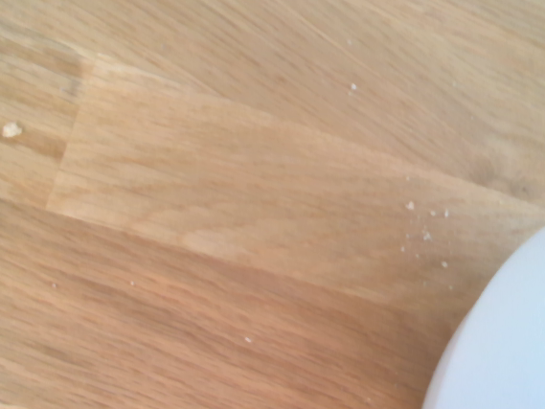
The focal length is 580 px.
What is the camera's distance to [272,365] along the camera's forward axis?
166 millimetres

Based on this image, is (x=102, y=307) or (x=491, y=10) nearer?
(x=102, y=307)

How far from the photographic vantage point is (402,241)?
18.7cm

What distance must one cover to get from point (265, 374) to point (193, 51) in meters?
0.099

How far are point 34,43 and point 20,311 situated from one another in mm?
75

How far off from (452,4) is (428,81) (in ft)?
0.110

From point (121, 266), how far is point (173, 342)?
0.025 meters

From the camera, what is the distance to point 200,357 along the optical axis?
6.31 inches

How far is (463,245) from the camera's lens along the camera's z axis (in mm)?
194

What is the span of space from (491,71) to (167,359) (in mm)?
151

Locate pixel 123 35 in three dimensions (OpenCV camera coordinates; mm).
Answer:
(-44, -50, 173)

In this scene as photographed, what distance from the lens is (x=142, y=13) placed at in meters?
0.177

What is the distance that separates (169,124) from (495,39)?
126mm

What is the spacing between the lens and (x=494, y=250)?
19.8 cm

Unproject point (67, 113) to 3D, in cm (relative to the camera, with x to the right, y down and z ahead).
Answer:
(-5.8, -2.6, 16.4)

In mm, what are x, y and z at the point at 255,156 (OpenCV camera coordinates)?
(-5, -15, 178)

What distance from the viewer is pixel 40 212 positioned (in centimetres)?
15.6

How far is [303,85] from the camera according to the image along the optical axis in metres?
0.188

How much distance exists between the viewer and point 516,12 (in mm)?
222
